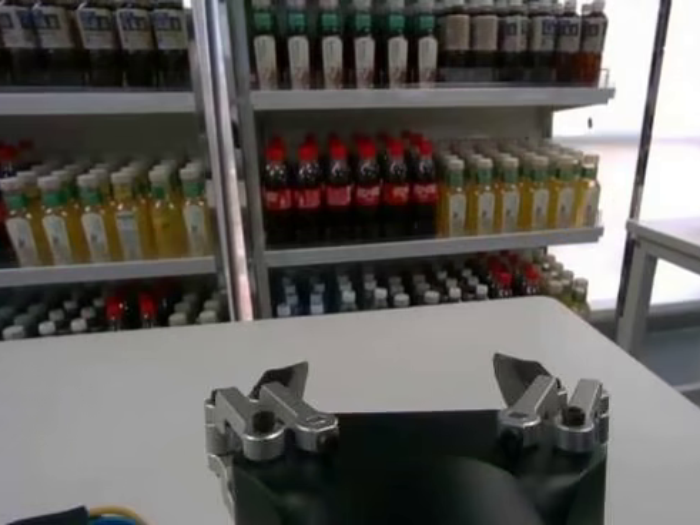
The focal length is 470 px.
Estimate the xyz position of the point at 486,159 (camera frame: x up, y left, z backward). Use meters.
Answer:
(0.260, -0.346, -1.151)

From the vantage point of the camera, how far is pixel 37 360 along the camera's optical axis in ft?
1.783

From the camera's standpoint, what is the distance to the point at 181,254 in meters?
1.130

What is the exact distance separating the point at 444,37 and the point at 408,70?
111 millimetres

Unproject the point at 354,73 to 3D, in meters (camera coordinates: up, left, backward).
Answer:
(0.442, -0.013, -1.097)

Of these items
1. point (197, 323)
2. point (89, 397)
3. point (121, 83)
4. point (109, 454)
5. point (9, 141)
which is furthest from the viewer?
point (9, 141)

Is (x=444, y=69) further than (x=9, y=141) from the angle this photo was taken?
No

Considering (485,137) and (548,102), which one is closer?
(548,102)

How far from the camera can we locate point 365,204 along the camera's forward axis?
1.135 meters

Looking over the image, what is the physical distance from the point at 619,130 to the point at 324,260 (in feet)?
4.338

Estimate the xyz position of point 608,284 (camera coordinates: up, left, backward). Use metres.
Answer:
(-0.093, -1.092, -1.878)

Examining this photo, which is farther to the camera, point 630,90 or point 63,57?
point 630,90

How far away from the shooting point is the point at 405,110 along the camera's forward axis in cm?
139.6

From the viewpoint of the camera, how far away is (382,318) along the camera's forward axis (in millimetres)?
608

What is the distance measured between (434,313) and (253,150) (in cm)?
63.8

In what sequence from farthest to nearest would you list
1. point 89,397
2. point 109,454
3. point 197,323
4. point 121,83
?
point 197,323 > point 121,83 > point 89,397 > point 109,454

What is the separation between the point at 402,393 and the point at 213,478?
183mm

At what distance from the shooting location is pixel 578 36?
3.578ft

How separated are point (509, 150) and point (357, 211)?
47.7 centimetres

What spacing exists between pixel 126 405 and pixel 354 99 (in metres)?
0.818

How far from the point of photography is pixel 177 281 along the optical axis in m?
1.315

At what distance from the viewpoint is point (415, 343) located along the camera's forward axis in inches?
21.40

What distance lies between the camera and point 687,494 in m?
0.315
